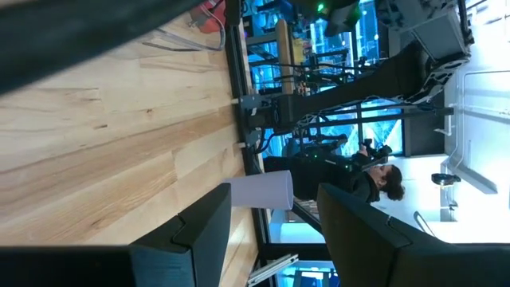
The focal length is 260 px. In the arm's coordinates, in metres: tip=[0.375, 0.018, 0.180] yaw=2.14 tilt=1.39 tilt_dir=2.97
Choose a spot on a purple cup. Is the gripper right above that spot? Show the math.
Purple cup: at (261, 191)
Spot straight below the gripper: left of the picture
Gap right in the picture ≈ 0.364 m
Gap up in the picture ≈ 0.111 m
Picture right, in the arm's axes = (cos(yaw), sin(yaw)) = (cos(2.14), sin(2.14)) = (-0.539, 0.842)
Picture up, in the arm's axes = (-sin(yaw), cos(yaw)) = (-0.842, -0.539)
Move = gap right × picture right + gap up × picture up = 0.364 × (-0.539, 0.842) + 0.111 × (-0.842, -0.539) = (-0.290, 0.247) m
Target = tip + move = (0.375, 0.018) + (-0.290, 0.247) = (0.085, 0.265) m
Length of the move = √((-0.290)² + 0.247²) = 0.381 m
Lined up (within 0.02 m)? 0.381 ≥ 0.02, so no
